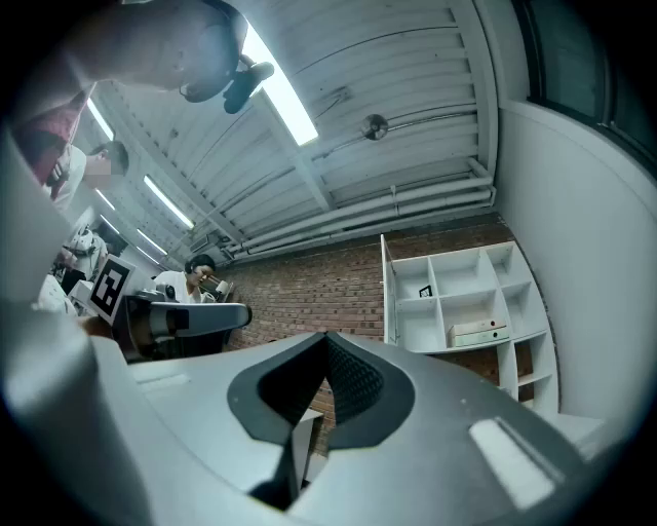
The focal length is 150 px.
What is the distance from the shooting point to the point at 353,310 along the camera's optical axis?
137.0 cm

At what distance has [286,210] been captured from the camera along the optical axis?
2.123 meters

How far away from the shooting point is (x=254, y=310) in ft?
6.358

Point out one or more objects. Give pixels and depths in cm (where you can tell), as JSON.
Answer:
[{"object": "person", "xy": [200, 272]}, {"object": "cabinet", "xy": [467, 299], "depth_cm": 80.3}]

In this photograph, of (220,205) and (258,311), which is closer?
(258,311)

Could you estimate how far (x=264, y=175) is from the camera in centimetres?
170.4

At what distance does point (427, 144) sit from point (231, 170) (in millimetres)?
2290

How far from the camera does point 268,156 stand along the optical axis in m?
1.510

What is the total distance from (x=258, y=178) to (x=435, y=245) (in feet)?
7.158

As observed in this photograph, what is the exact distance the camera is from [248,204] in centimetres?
211.9

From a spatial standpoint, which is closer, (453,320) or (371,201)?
(453,320)

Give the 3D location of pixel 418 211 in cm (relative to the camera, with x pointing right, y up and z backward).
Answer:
(87.2, 48.0, -136.9)

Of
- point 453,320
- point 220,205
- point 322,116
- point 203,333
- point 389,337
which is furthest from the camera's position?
point 220,205

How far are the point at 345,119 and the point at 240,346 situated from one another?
2768 mm

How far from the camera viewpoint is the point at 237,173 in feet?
5.570

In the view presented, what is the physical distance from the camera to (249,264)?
2.697 meters

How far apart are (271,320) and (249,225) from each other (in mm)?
1674

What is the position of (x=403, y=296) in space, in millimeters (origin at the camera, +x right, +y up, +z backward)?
(601, -294, -1167)
